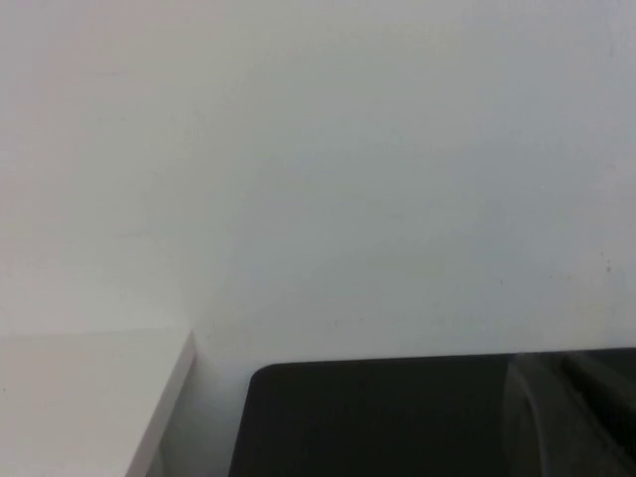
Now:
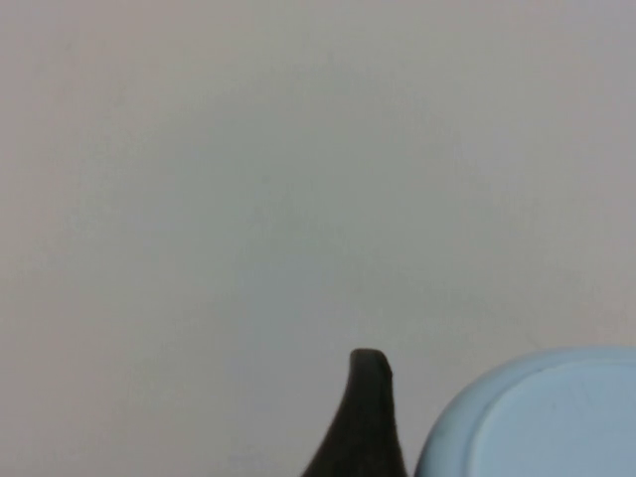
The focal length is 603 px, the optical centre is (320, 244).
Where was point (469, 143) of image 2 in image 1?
out of view
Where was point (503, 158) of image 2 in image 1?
out of view
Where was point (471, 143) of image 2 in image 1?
out of view
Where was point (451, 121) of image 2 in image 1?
out of view
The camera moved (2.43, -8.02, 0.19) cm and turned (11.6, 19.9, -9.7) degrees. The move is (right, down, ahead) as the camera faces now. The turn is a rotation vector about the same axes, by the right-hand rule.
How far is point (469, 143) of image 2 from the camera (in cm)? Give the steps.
In image 1: out of view, so can't triangulate
Estimated depth ≈ 35.9 cm
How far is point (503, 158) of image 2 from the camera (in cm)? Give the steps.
In image 1: out of view, so can't triangulate
Estimated depth ≈ 35.7 cm
